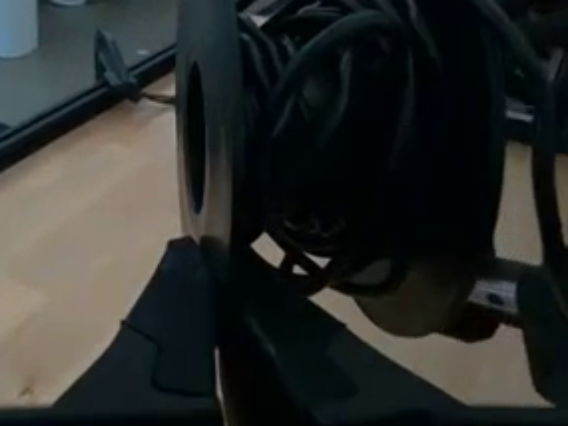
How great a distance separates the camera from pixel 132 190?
459 millimetres

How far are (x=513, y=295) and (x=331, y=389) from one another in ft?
0.581

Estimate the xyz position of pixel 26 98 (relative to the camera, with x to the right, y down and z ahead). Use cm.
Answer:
(-98.1, -43.5, 231.7)

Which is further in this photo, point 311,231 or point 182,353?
point 311,231

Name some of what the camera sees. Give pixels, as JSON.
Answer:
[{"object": "round disc", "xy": [206, 130]}]

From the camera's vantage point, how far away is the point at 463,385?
349 mm

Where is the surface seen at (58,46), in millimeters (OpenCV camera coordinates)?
(-1020, -755, 2764)

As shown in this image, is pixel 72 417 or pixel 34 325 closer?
pixel 72 417

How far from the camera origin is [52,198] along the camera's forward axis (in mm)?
441

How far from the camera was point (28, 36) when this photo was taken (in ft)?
8.767

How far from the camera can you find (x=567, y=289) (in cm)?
20.9

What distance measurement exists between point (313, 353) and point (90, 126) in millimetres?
499

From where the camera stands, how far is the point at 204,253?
10.6 cm

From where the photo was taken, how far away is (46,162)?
0.477 meters

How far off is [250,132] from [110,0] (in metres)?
3.557

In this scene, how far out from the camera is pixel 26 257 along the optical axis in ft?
1.264

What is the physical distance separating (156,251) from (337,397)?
35.4cm

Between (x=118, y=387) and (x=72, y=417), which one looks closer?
(x=72, y=417)
